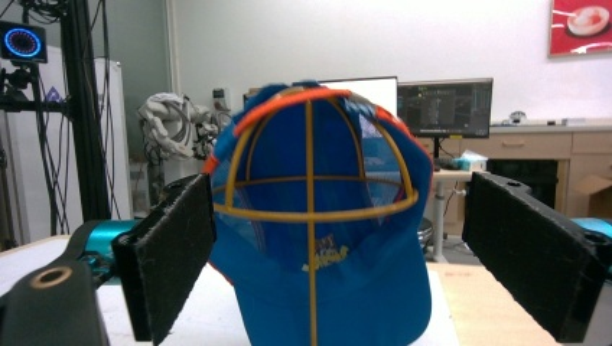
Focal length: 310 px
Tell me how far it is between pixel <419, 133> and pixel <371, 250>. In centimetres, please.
Estimated: 173.2 cm.
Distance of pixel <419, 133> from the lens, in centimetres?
That's 186.4 cm.
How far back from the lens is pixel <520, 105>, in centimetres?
It's 271.0 cm away.
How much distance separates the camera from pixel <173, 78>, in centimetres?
It's about 360.9 cm away.
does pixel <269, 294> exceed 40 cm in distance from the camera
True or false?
False
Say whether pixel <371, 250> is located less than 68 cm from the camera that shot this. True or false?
True
